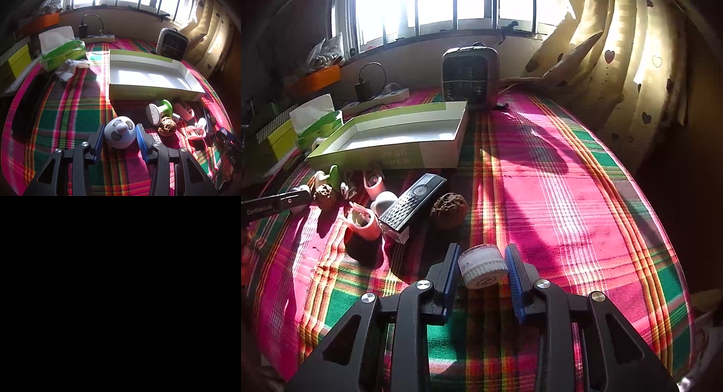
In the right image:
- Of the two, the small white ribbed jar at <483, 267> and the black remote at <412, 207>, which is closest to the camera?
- The small white ribbed jar
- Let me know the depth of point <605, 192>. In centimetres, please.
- 17.4 centimetres
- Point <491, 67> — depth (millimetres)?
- 258 millimetres
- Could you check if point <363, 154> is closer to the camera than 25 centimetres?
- Yes
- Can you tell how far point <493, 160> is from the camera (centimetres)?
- 21.1 centimetres
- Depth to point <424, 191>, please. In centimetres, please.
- 14.6 centimetres
